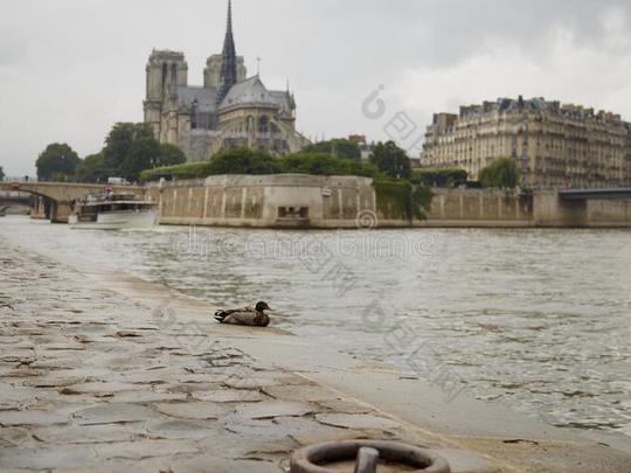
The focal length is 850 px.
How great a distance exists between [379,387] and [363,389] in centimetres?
23

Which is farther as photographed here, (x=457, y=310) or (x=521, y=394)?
(x=457, y=310)

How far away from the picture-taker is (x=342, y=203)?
3056 inches

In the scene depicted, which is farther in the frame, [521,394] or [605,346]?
[605,346]

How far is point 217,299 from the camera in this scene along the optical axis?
16876 millimetres

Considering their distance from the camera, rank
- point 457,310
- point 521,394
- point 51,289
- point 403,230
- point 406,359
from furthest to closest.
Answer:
point 403,230
point 457,310
point 51,289
point 406,359
point 521,394

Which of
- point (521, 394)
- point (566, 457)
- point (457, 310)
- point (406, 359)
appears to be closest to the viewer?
point (566, 457)

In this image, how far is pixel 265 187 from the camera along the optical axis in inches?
2940

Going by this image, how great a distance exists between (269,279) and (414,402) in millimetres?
16423

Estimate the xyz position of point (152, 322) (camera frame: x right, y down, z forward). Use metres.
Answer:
(-1.85, 0.98, 9.59)

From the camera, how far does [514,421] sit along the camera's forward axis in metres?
6.03

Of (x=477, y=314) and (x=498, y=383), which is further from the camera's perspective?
(x=477, y=314)

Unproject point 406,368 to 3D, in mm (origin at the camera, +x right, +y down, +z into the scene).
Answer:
(1005, 1466, 9440)

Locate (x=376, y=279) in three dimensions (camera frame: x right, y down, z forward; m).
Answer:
(1.72, 1.21, 23.81)

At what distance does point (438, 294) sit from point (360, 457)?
643 inches

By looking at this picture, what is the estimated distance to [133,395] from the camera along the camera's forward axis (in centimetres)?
536

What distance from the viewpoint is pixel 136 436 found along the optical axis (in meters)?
4.35

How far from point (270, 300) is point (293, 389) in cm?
1134

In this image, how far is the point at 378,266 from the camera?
29.4m

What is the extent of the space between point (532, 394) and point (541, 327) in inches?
219

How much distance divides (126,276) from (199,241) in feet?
98.3

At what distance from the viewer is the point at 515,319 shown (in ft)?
48.2

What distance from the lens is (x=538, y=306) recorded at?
55.7 feet
